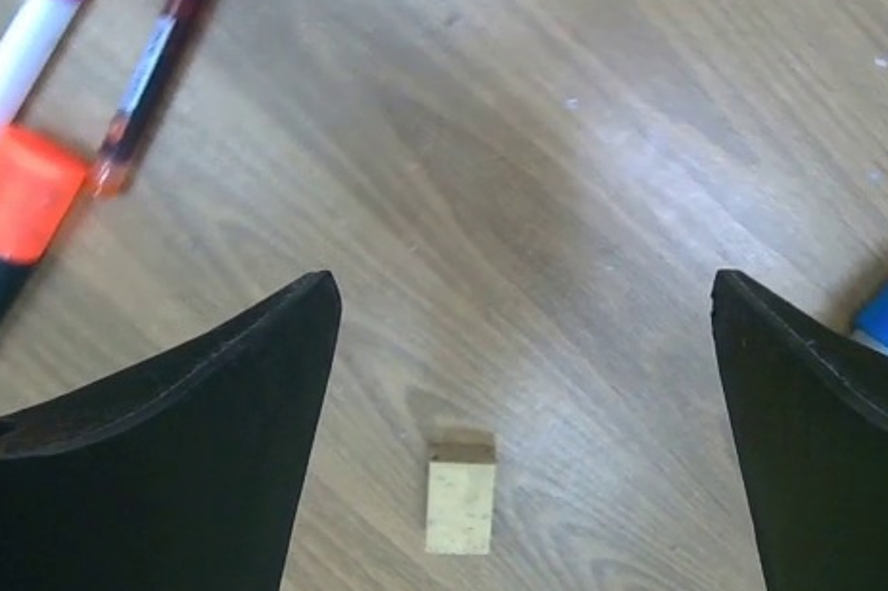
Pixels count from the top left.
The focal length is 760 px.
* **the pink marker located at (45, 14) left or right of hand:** left
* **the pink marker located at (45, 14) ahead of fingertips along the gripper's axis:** 10 centimetres
